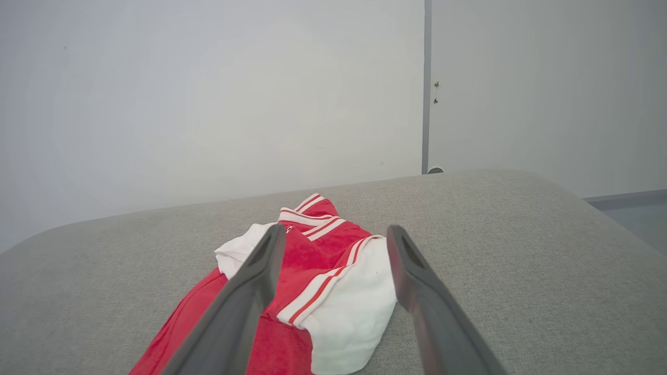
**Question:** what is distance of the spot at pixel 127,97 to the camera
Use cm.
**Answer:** Maybe 57.4 centimeters.

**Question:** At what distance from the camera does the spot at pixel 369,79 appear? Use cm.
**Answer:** That's 56.4 centimeters.

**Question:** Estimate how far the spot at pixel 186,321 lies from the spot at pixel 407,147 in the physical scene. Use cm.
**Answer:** 55.6 centimeters

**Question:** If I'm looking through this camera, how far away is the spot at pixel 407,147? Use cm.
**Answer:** I'd say 63.4 centimeters.

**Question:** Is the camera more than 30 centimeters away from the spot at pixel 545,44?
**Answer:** Yes.

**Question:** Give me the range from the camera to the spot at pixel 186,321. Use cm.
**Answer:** 23.7 centimeters, roughly.

